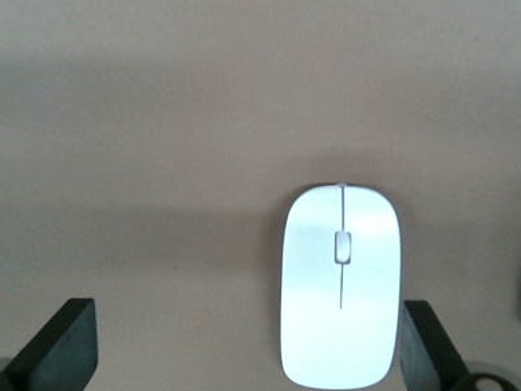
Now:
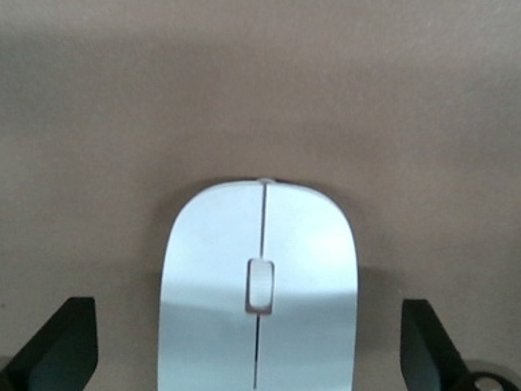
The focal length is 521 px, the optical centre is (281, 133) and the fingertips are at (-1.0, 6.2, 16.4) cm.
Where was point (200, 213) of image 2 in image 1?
[303, 207]
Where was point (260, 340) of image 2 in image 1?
[343, 278]
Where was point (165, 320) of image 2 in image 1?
[285, 267]
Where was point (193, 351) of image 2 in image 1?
[304, 284]
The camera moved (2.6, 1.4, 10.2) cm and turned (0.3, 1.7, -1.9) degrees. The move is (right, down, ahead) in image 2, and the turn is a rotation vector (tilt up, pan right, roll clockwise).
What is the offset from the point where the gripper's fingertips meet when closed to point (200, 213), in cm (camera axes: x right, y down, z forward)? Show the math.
Same point in image 1: (303, 207)
Lens distortion: small
Corrected for the turn = (303, 207) rotated by (-0.3, -1.7, 1.9) degrees = (285, 210)
Shift in x = 285 - 200 = 85 px
Pixels from centre = 285 - 281 = 4 px
Depth = (focal length * move right - pixels from centre * move ahead) / shift = (521 * 2.6 - 4 * 10.2) / 85 = (1354.6 - 40.8) / 85 = 1313.8 / 85 = 15.5 cm
Right of the camera = (x - centre x) * depth / focal length = (200 - 281) * 15.5 / 521 = -2.4 cm
Down from the camera = (y - centre y) * depth / focal length = (213 - 133) * 15.5 / 521 = 2.4 cm
From the fingertips = (right, down, depth) - fingertips = (-2.4, 2.4, 15.5) - (-1.0, 6.2, 16.4) = (-1.4, -3.8, -0.9) cm
Between the fingers? no
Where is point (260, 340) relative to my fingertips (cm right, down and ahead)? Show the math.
Same point in image 1: (343, 278)
Lens distortion: small
Corrected for the turn = (343, 278) rotated by (-0.3, -1.7, 1.9) degrees = (323, 282)
Shift in x = 323 - 260 = 63 px
Pixels from centre = 323 - 281 = 42 px
Depth = (focal length * move right - pixels from centre * move ahead) / shift = (521 * 2.6 - 42 * 10.2) / 63 = (1354.6 - 428.4) / 63 = 926.2 / 63 = 14.7 cm
Right of the camera = (x - centre x) * depth / focal length = (260 - 281) * 14.7 / 521 = -0.6 cm
Down from the camera = (y - centre y) * depth / focal length = (340 - 133) * 14.7 / 521 = 5.8 cm
From the fingertips = (right, down, depth) - fingertips = (-0.6, 5.8, 14.7) - (-1.0, 6.2, 16.4) = (0.4, -0.4, -1.7) cm
Between the fingers? yes
